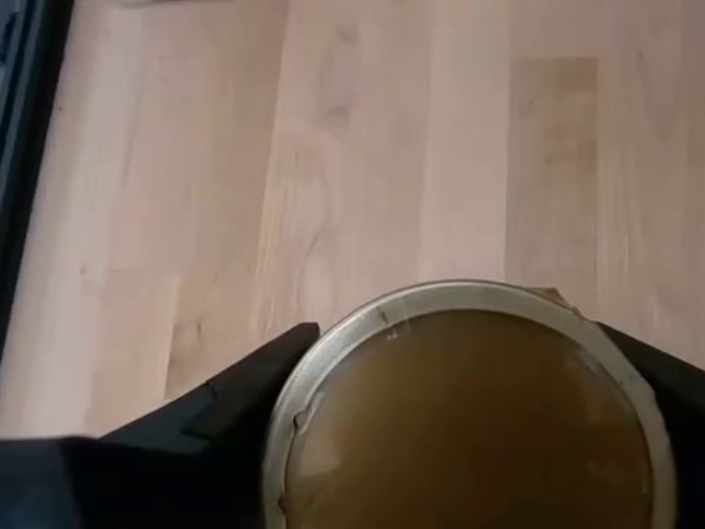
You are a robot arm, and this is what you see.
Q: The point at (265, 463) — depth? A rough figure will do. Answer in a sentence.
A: The distance from the camera to the point at (265, 463) comes out to 8cm.
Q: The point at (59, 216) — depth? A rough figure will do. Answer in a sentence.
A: The distance from the camera to the point at (59, 216) comes out to 32cm.
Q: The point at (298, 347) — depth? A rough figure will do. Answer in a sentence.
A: The distance from the camera to the point at (298, 347) comes out to 10cm.
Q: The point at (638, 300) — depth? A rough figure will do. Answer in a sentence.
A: The distance from the camera to the point at (638, 300) comes out to 22cm.
